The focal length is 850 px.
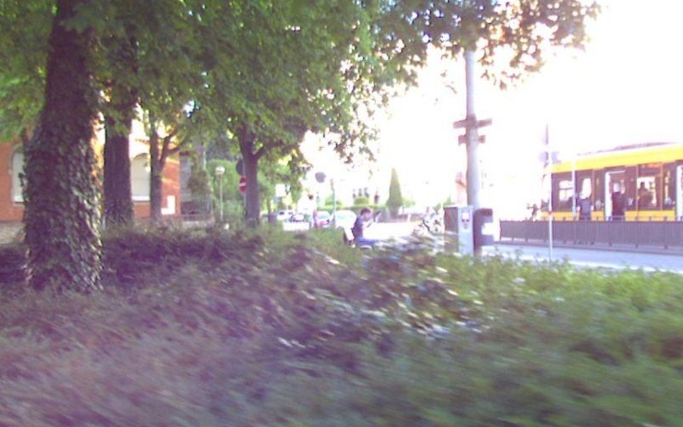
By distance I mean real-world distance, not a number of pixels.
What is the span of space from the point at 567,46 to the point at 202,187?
4107 cm

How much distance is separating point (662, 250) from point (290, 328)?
21.3m

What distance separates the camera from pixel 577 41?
10.6 meters

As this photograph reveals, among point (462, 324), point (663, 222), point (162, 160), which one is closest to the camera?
point (462, 324)

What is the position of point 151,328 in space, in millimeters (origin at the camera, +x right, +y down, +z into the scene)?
(-1245, 727, 5538)

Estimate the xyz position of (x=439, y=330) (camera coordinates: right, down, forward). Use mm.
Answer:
(603, 699, 5215)

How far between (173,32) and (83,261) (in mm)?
2588

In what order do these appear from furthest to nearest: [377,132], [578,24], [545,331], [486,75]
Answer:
[377,132] → [486,75] → [578,24] → [545,331]

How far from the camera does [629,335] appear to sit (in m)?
4.17

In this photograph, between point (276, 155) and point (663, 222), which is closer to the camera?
point (663, 222)

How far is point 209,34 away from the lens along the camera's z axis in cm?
855

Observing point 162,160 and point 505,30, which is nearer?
point 505,30

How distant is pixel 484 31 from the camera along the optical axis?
35.3 ft

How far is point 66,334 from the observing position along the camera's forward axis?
5638mm

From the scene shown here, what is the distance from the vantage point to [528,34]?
428 inches

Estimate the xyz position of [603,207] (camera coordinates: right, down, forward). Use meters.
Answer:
(9.65, -0.22, 31.10)

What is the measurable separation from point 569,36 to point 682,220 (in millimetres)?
18714

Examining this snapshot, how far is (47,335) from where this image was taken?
20.5ft

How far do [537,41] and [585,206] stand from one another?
19733 millimetres

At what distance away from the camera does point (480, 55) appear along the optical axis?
12.9 meters

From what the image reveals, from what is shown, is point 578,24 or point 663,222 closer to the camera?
point 578,24

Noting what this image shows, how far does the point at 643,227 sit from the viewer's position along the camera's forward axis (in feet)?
82.8

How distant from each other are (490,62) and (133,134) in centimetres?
470
